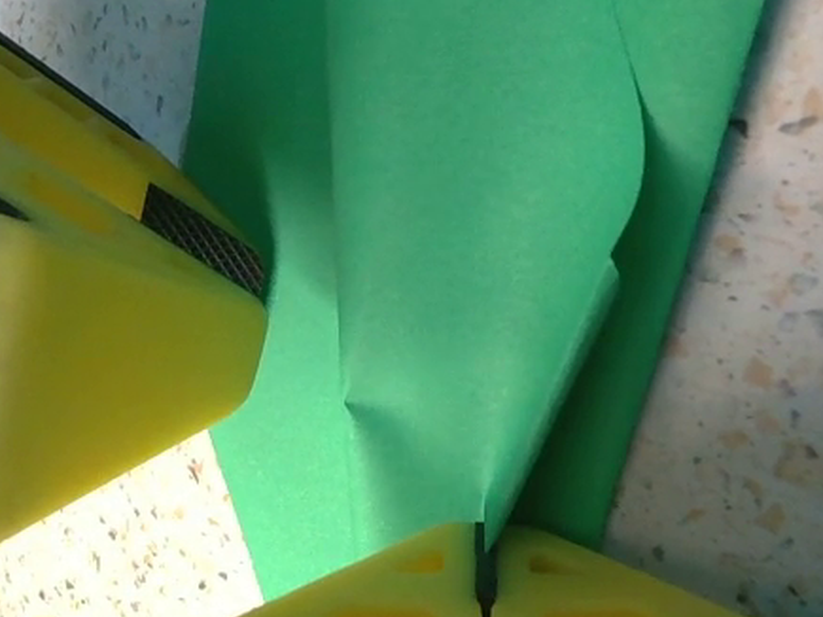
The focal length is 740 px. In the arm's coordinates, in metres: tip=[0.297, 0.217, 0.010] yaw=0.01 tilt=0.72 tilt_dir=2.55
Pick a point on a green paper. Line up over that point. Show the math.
Green paper: pixel (419, 116)
Going straight down, the gripper lands at: (506, 553)
Error right in the picture ≈ -0.008 m
Error up in the picture ≈ 0.056 m
Picture right, in the arm's axes = (cos(yaw), sin(yaw)) = (cos(0.01), sin(0.01)) = (1.000, 0.010)
Picture up, in the arm's axes = (-sin(yaw), cos(yaw)) = (-0.010, 1.000)
Move = error right × picture right + error up × picture up = -0.008 × (1.000, 0.010) + 0.056 × (-0.010, 1.000) = (-0.009, 0.056) m
Target = tip + move = (0.297, 0.217) + (-0.009, 0.056) = (0.288, 0.273) m
Distance to move = √((-0.009)² + 0.056²) = 0.057 m
Lined up before moving (within 0.02 m)? 0.057 ≥ 0.02, so no
